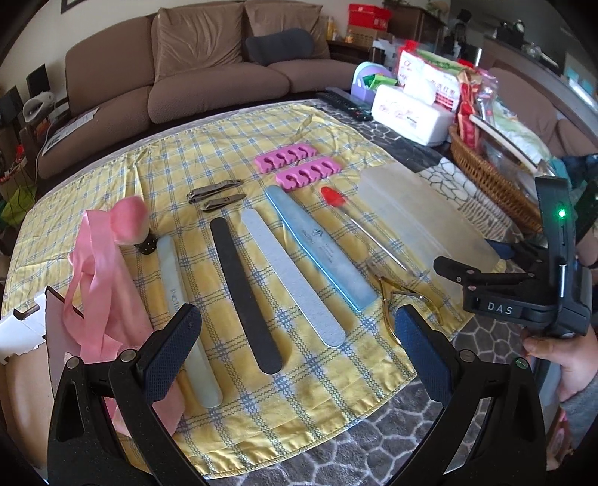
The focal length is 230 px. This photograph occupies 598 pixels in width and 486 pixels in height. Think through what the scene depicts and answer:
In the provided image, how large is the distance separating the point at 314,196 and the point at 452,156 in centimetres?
33.8

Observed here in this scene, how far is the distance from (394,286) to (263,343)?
0.133 metres

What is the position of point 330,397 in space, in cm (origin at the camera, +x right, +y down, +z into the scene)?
(2.5, 12.0, 14.5)

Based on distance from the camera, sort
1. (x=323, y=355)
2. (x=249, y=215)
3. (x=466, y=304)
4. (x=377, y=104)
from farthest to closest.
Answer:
(x=377, y=104) > (x=249, y=215) > (x=323, y=355) > (x=466, y=304)

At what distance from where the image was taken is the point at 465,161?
12.73 inches

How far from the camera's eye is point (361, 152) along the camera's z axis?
1.176ft

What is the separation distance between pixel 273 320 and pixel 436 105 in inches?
20.73

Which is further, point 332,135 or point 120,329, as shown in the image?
point 332,135

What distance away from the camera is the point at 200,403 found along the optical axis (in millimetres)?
133

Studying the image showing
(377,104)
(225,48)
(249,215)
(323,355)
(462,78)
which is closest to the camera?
(323,355)

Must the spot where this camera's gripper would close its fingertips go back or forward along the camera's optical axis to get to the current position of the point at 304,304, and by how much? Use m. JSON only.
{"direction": "forward", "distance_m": 0.062}

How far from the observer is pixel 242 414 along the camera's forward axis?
5.15 inches

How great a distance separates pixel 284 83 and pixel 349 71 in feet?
1.502

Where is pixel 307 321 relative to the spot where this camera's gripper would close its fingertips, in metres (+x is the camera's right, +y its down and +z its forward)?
(0.009, 0.033, 0.056)

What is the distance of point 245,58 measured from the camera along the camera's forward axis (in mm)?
1054

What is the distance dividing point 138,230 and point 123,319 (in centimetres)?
8.4

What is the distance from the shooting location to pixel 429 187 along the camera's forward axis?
0.856ft

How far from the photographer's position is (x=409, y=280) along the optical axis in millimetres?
215

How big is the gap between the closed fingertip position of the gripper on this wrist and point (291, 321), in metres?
0.065

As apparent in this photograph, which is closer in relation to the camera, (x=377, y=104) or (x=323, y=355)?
(x=323, y=355)

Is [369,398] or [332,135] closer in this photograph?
[369,398]

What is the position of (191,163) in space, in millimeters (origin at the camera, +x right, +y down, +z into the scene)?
(-169, -123, 326)

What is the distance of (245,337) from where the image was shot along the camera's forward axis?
0.174 meters

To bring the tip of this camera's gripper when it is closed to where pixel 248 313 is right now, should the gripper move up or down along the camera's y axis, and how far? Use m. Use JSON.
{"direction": "down", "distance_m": 0.026}

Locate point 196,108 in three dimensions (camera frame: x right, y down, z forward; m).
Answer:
(-0.414, -0.542, 0.767)

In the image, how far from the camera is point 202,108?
2.566 ft

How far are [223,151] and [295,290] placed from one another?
268 mm
